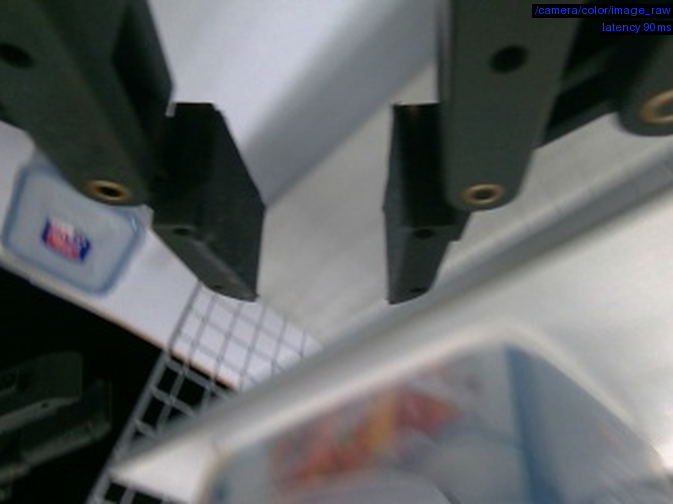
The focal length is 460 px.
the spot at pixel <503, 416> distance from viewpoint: 120 millimetres
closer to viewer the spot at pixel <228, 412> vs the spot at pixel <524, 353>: the spot at pixel <524, 353>
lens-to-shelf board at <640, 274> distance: 120 millimetres
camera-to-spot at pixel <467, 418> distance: 125 millimetres
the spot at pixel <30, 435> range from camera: 211 millimetres
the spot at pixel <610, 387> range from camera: 157 millimetres
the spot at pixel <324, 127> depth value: 329 millimetres
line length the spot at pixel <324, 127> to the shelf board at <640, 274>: 247 millimetres
